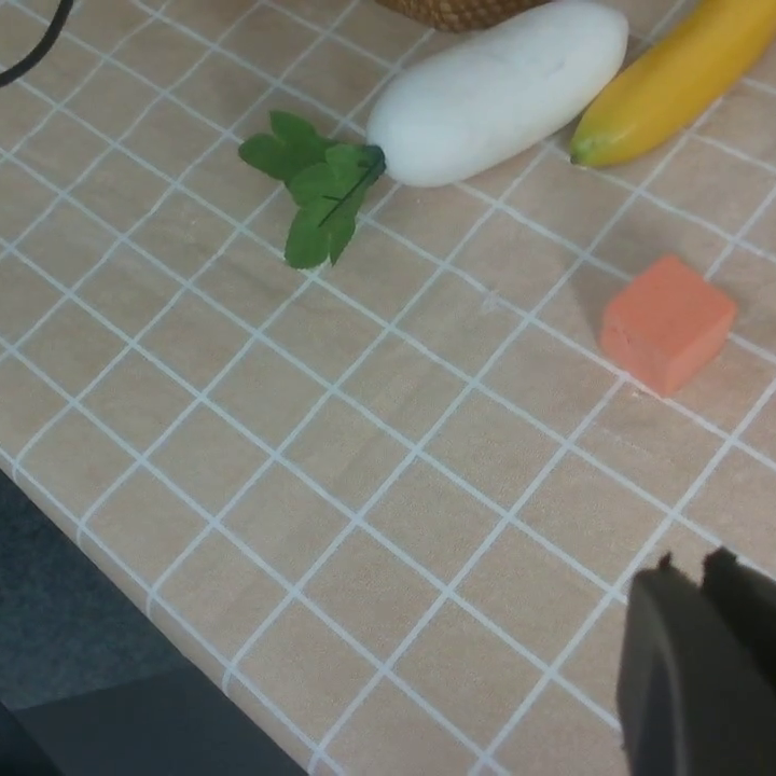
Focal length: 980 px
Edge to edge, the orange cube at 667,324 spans 1.8 in.
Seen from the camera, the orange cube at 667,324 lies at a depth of 14.9 in.
